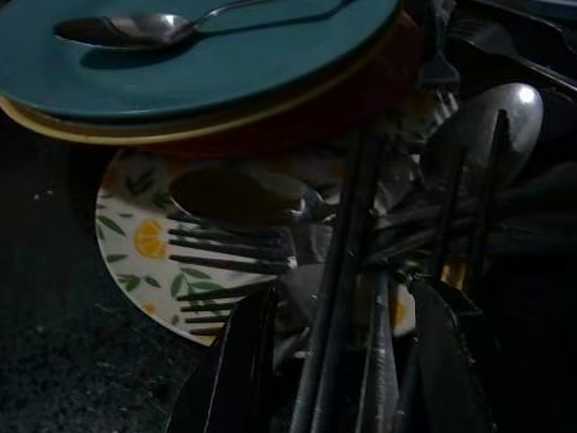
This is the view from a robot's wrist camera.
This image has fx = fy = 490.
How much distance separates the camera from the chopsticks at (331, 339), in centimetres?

approximately 15.9 cm

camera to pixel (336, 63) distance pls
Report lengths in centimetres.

approximately 19.8 cm

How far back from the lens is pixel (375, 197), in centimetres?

approximately 19.7 cm

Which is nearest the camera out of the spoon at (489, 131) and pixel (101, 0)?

the spoon at (489, 131)

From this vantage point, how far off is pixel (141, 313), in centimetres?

approximately 19.1 cm

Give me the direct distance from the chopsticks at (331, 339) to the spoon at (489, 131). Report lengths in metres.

approximately 0.117 m

